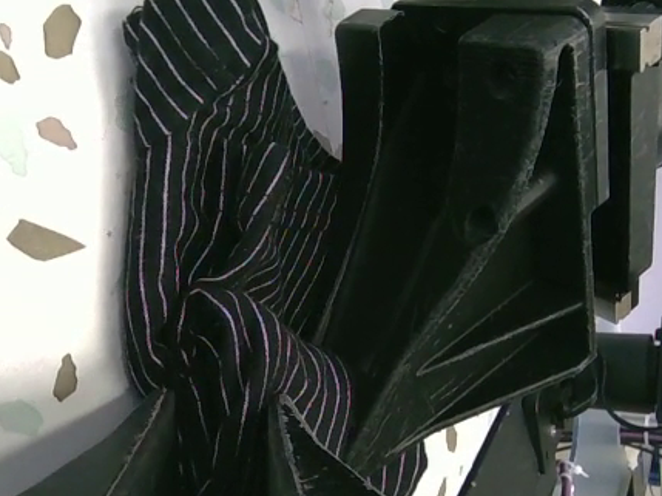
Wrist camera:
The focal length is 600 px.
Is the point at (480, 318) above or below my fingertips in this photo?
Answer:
Above.
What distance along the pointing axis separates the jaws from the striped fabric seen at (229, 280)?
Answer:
About 3.0 cm.
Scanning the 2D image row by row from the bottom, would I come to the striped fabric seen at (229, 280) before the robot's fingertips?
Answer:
No.
